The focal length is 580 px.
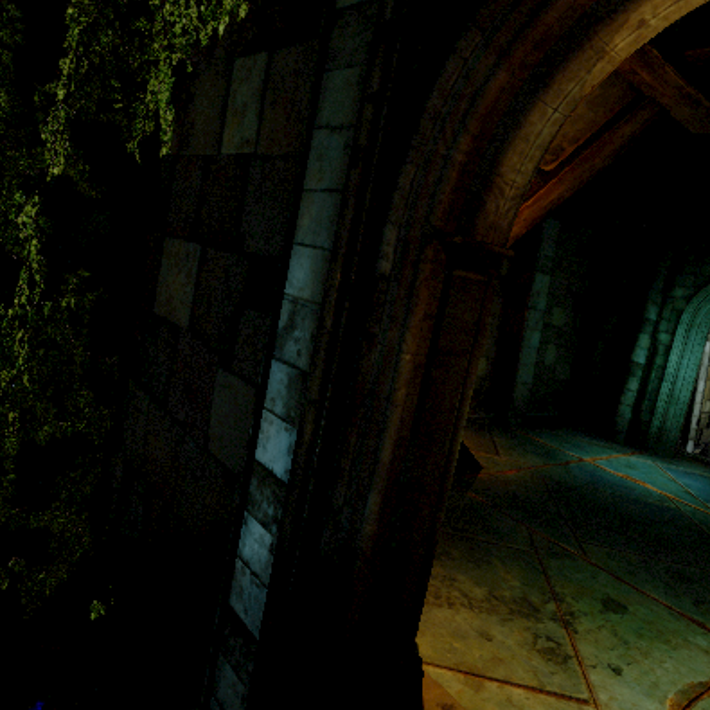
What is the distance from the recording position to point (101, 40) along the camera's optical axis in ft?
18.8

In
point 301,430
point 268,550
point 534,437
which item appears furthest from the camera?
point 534,437

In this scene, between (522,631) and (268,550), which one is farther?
(522,631)

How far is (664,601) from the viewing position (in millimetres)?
6024

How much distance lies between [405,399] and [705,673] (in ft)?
14.3

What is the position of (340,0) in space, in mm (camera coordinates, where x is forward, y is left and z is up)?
(3136, 60, 1931)

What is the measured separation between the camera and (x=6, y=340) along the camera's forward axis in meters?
6.15

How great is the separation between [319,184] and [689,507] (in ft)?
30.3

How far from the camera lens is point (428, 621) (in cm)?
502

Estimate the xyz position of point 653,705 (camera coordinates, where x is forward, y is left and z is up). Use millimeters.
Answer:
(4359, -2378, -2772)

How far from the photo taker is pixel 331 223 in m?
3.08

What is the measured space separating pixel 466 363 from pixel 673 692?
12.0 ft

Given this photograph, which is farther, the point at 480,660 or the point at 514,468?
the point at 514,468

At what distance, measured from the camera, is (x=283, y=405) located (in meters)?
3.37

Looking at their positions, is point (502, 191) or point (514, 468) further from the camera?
point (514, 468)

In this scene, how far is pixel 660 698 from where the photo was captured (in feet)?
14.6

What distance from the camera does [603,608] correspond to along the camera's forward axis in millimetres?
5677

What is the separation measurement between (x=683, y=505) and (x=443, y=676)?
7.07 metres

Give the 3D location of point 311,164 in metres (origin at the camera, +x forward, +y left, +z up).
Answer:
(3.27, 0.22, 1.08)

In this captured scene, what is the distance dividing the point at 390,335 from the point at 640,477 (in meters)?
9.68

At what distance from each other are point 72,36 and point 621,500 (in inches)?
373

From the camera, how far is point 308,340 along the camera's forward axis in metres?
3.20

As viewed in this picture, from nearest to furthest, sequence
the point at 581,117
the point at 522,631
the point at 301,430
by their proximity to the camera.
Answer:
the point at 301,430 < the point at 581,117 < the point at 522,631
